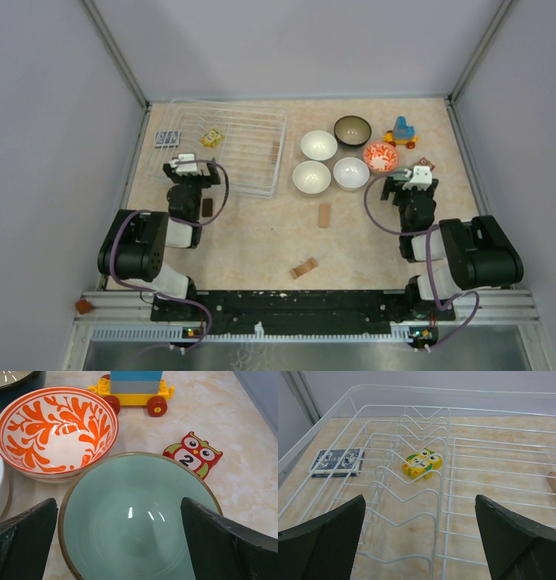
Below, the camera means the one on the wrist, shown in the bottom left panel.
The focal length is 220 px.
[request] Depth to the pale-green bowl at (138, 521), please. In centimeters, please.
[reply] 20.1 centimeters
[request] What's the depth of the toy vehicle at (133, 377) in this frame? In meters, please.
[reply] 0.269 meters
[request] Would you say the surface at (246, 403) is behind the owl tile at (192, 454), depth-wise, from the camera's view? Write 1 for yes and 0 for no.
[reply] 1
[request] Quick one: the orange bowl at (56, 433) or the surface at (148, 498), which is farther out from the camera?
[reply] The orange bowl at (56, 433)
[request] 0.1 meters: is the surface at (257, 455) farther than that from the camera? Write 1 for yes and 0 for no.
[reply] 1
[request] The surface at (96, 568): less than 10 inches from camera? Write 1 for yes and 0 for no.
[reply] 1
